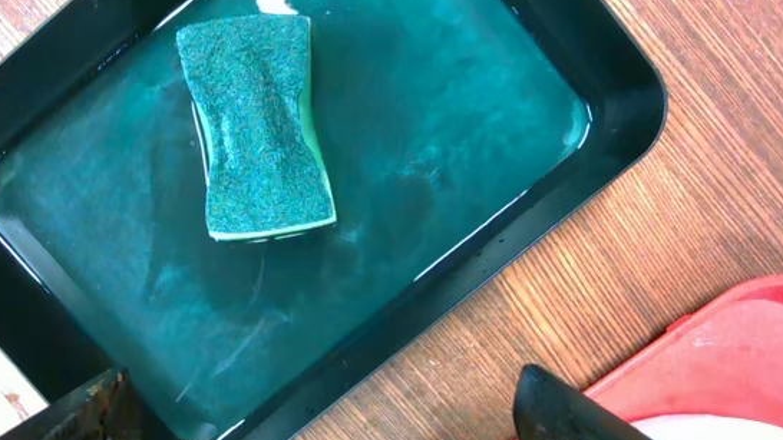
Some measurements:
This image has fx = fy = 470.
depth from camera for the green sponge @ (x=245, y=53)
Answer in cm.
18.9 cm

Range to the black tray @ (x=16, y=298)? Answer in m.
0.216 m

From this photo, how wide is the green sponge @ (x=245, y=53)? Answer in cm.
4.7 cm

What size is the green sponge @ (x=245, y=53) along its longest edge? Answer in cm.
9.0 cm

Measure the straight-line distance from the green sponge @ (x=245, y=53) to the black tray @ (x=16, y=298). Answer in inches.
6.1 in

